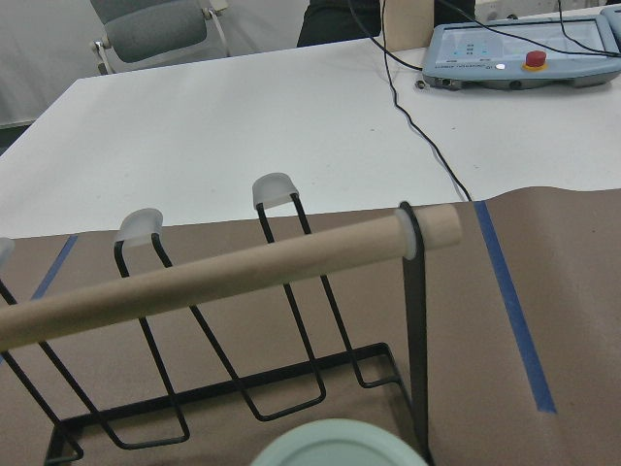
(1) Of the spot at (241, 131) and the spot at (119, 206), which lies nearer to the camera? Tell me briefly.
Solution: The spot at (119, 206), by the look of it.
(2) Depth of the spot at (116, 250) from the viewer? Roughly is fine. Tell me briefly.
Solution: Looks like 20 cm.
(3) Find the distance between the spot at (318, 110) and the spot at (119, 206). Roughly is fine. Tell me briefly.
Solution: About 37 cm apart.
(4) Tell me if the spot at (318, 110) is beyond 60 cm from the camera. Write 1 for yes and 0 for no.
Solution: 1
(5) Are the camera and the spot at (564, 360) less than 67 cm apart? Write 1 for yes and 0 for no.
Solution: 1
